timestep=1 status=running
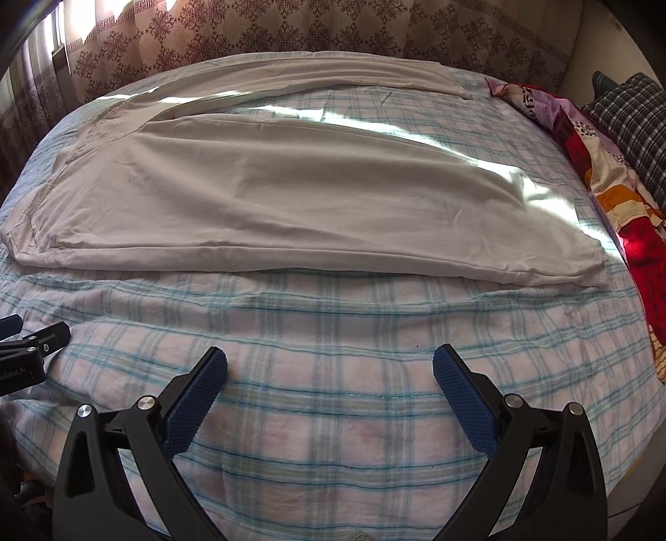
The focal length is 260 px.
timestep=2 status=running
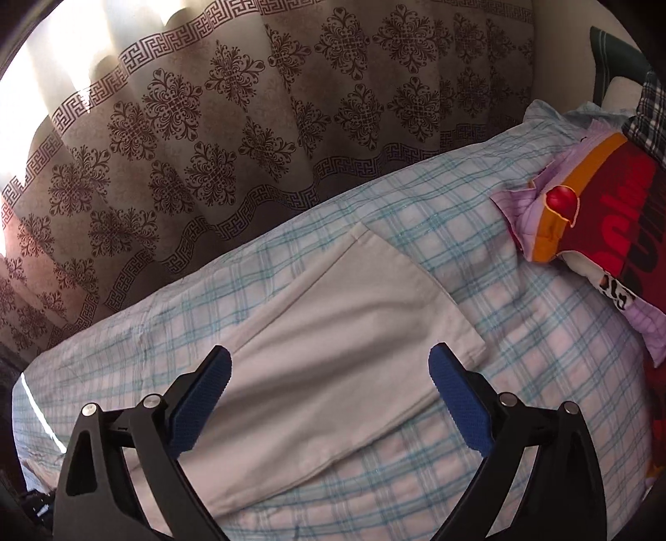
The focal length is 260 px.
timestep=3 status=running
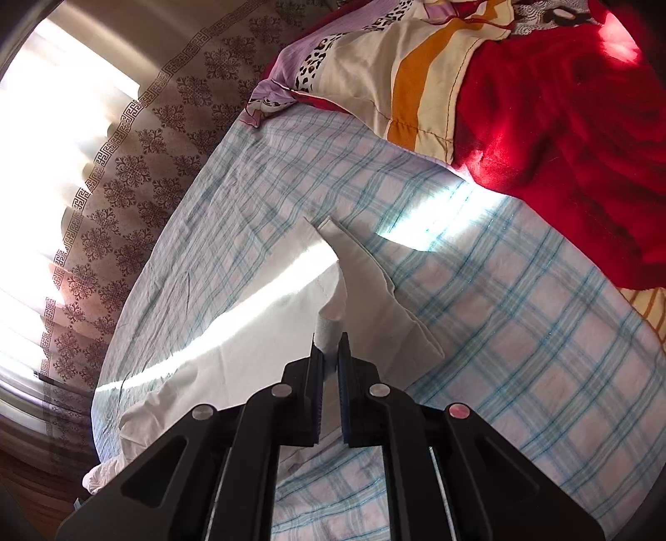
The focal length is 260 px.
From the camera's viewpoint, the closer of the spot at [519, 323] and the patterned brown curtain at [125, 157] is the spot at [519, 323].
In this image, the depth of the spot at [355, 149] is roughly 0.23 metres.
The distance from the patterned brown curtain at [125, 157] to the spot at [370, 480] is 0.92 metres.
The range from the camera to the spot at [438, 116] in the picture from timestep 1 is 0.28 metres.
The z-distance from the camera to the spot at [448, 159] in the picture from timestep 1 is 0.22 metres.
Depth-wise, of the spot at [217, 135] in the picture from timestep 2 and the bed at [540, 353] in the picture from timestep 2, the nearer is the bed at [540, 353] in the picture from timestep 2.
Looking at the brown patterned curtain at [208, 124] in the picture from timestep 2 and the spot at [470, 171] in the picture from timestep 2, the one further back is the brown patterned curtain at [208, 124] in the picture from timestep 2.
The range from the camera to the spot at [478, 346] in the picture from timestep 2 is 0.17 metres.
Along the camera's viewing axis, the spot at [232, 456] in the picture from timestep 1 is 0.08 metres out.
